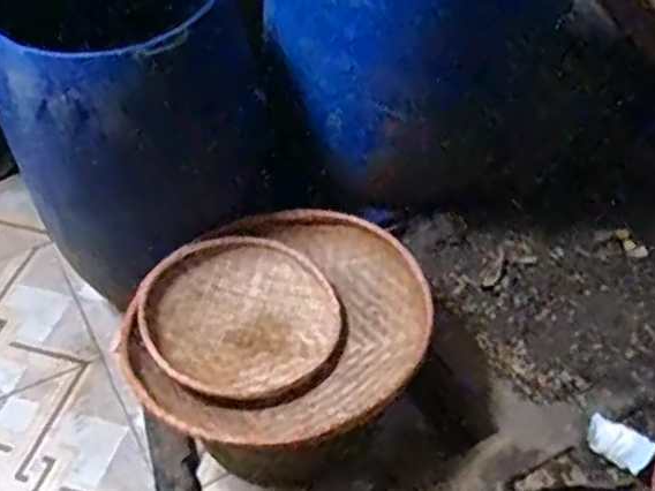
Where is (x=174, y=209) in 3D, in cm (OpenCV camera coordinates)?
(-33.3, -7.9, 171.3)

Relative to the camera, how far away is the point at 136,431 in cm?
164.9

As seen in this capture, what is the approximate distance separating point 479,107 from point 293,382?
796 millimetres

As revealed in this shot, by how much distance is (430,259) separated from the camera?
5.722 ft

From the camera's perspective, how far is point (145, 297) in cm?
145.8

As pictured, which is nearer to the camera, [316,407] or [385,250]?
[316,407]

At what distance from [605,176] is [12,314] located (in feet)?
4.826

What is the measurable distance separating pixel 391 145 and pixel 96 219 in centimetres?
66.6

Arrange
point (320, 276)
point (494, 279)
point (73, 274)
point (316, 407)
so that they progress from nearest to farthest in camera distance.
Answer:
point (316, 407) → point (320, 276) → point (494, 279) → point (73, 274)

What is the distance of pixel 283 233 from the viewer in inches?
65.38

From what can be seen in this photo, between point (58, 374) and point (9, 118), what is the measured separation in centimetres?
63.8

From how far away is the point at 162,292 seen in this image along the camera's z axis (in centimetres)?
148.0

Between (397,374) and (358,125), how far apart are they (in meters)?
0.613

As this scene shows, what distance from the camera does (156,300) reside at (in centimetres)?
147.2

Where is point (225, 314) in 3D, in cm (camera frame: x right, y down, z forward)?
(-19.9, 13.4, 153.3)

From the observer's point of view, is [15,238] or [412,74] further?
[15,238]

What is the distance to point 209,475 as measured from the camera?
1565 mm

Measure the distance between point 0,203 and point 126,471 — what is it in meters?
0.942

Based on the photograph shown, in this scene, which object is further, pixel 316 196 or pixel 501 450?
pixel 316 196

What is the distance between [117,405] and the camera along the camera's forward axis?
1700mm

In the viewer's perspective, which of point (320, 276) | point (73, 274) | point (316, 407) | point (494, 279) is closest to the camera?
point (316, 407)

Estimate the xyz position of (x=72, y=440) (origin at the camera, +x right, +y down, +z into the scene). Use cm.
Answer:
(-54.1, 41.4, 166.7)

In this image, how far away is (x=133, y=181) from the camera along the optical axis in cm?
163.2
